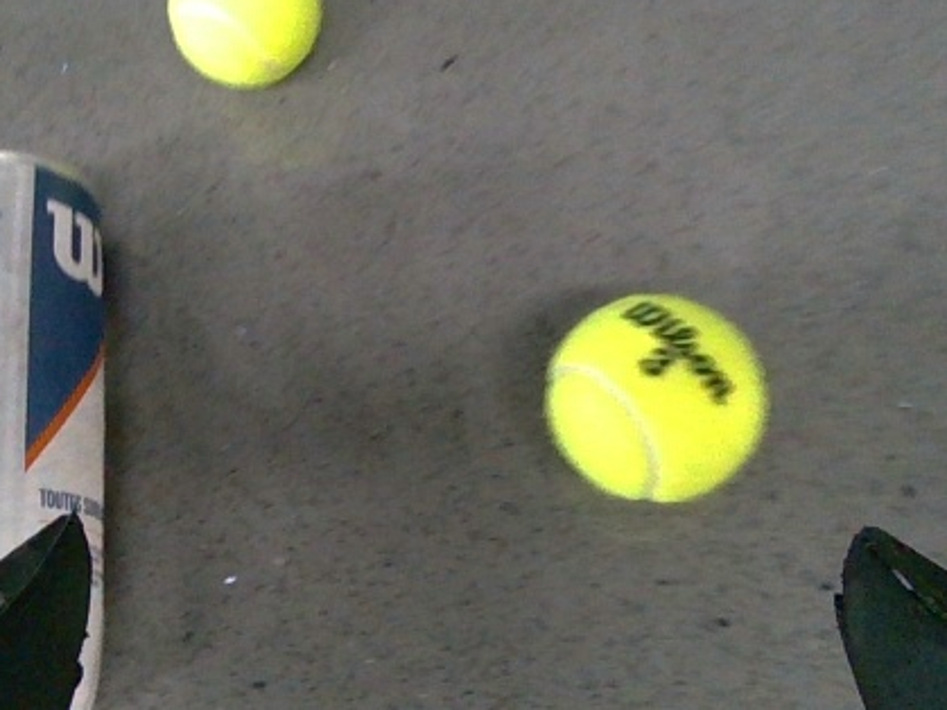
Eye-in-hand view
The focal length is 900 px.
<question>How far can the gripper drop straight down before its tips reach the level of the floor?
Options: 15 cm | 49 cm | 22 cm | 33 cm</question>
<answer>22 cm</answer>
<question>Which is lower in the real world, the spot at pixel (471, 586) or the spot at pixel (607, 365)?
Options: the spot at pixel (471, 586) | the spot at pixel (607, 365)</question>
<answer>the spot at pixel (471, 586)</answer>
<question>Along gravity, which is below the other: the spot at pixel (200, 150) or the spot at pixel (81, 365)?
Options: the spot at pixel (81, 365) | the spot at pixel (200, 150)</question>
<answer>the spot at pixel (200, 150)</answer>
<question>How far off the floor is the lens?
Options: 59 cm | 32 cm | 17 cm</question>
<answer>32 cm</answer>
